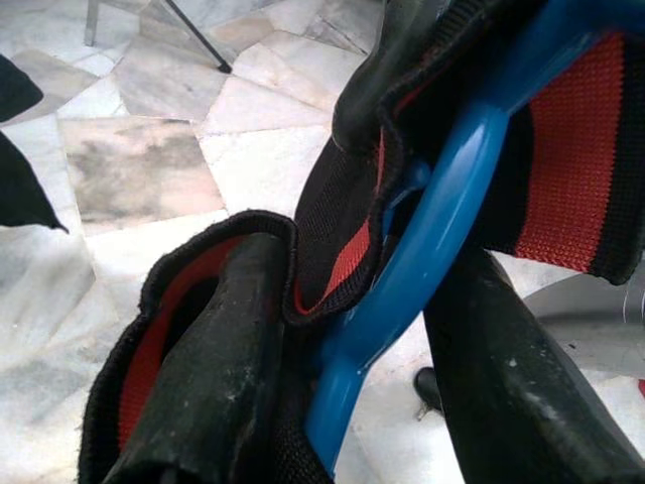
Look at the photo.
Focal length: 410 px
more distant: the spot at x=194, y=341 or the spot at x=122, y=53: the spot at x=122, y=53
range to the spot at x=154, y=148: 998 millimeters
depth reading for the spot at x=101, y=410: 73 millimeters
